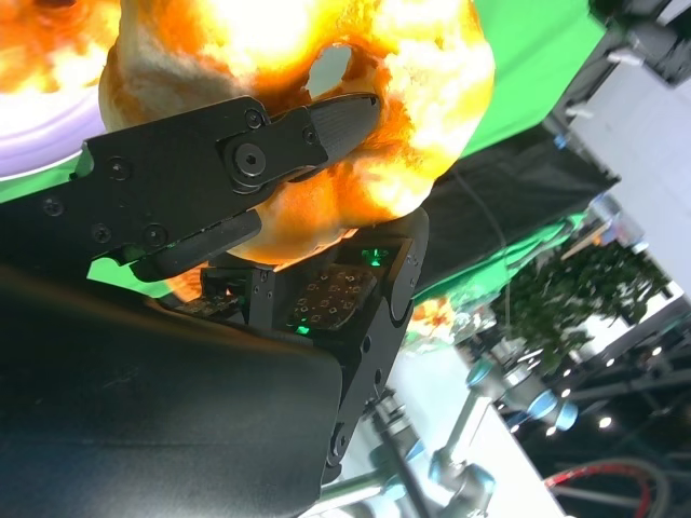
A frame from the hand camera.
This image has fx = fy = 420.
Q: Work out which of the spot at pixel (638, 397) and the spot at pixel (561, 195) is closer to the camera.
A: The spot at pixel (561, 195).
Q: need distance the spot at pixel (638, 397) to the spot at pixel (653, 444)
A: 47 centimetres.
Q: Now determine: the spot at pixel (452, 288) or the spot at pixel (653, 444), which is farther from the camera?
A: The spot at pixel (653, 444).
